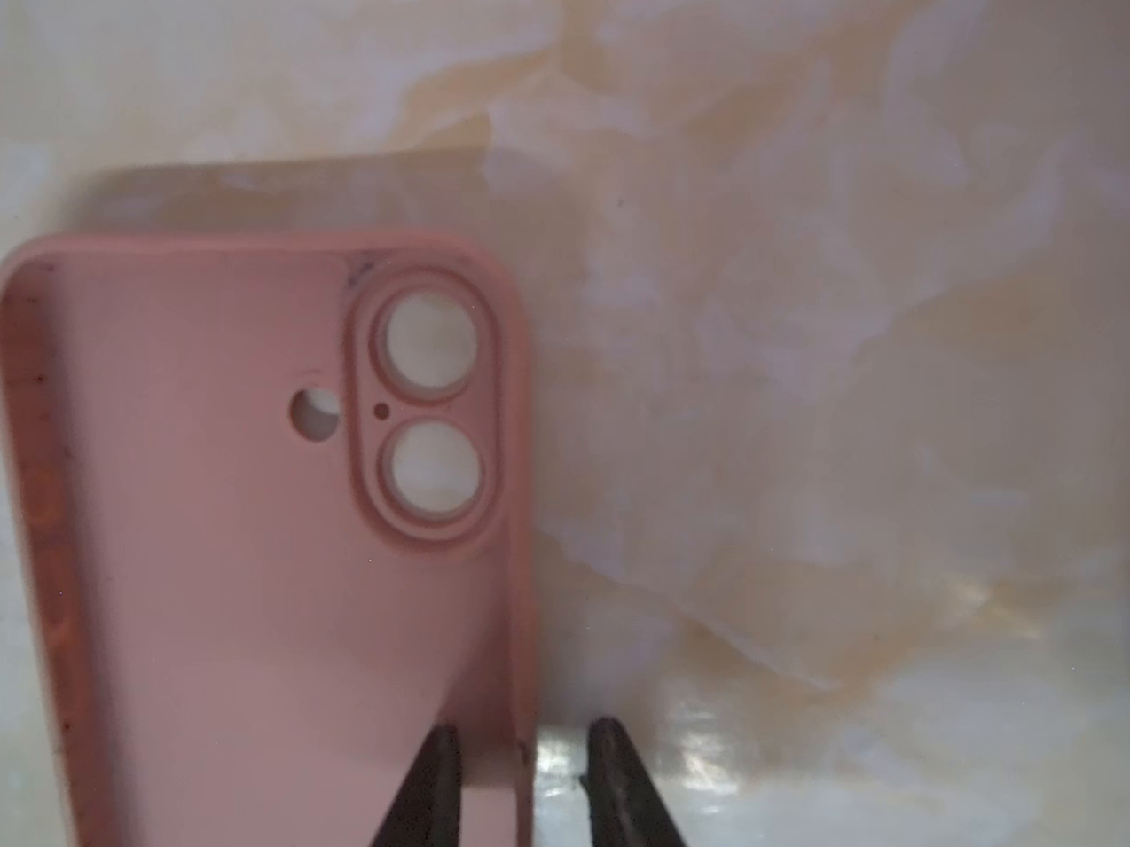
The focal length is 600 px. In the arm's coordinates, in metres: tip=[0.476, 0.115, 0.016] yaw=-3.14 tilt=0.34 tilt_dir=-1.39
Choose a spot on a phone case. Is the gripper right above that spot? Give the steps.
Phone case: at (271, 619)
Spot straight below the gripper: (529, 760)
Gap right in the image ~ -0.042 m
Gap up in the image ~ 0.021 m
Image right, in the arm's axes = (cos(yaw), sin(yaw)) = (cos(-3.14), sin(-3.14)) = (-1.000, -0.002)
Image up, in the arm's axes = (-sin(yaw), cos(yaw)) = (0.002, -1.000)
Move = gap right * image right + gap up * image up = -0.042 * (-1.000, -0.002) + 0.021 * (0.002, -1.000) = (0.042, -0.021) m
New position = tip + move = (0.476, 0.115) + (0.042, -0.021) = (0.518, 0.094) m
Length of the move = sqrt(0.042**2 + (-0.021)**2) = 0.047 m
Lined up (within 0.02 m)? 0.047 >= 0.02, so no
